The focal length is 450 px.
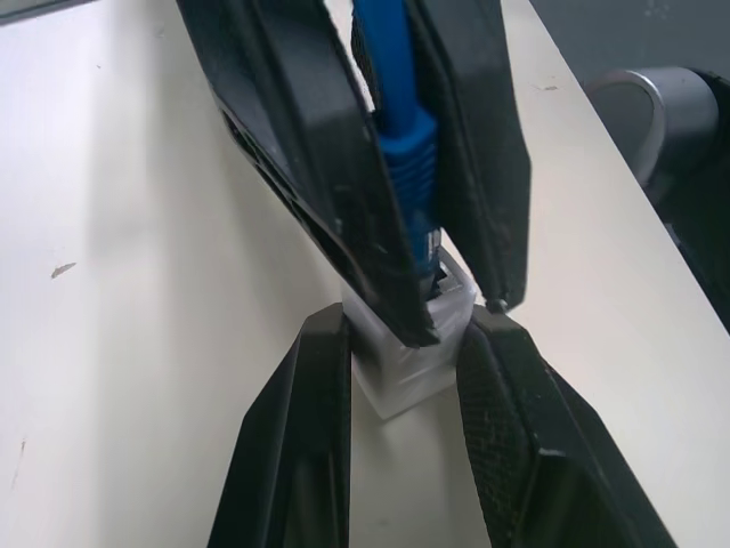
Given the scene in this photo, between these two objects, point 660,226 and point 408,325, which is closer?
point 408,325

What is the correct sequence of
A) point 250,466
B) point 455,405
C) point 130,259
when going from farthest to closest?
point 130,259, point 455,405, point 250,466

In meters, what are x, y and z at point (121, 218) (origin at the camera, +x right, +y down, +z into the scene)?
(-0.073, -0.017, 0.134)

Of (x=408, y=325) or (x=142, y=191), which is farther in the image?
(x=142, y=191)

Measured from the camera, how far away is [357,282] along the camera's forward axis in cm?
6.0

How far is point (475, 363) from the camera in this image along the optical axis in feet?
0.253

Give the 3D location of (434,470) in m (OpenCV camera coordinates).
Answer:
(0.014, 0.039, 0.090)

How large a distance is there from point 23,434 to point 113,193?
0.072 metres

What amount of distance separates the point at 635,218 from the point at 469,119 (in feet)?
0.297

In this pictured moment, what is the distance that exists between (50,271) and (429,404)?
0.362 ft

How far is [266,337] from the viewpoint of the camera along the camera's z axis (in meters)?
0.111

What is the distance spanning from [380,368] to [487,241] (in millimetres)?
35

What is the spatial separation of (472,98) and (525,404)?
41 millimetres

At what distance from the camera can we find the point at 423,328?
0.061m

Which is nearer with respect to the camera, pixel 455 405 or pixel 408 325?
pixel 408 325

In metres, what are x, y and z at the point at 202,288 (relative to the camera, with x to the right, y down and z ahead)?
(-0.043, 0.003, 0.120)

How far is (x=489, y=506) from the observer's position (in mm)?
70

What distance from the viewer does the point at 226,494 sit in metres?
0.057

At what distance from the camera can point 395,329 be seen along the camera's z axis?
0.062m

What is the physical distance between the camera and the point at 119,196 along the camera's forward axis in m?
0.138

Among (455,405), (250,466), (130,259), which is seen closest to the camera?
(250,466)

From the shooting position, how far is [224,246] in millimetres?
126

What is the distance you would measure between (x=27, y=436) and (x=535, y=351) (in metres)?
0.112
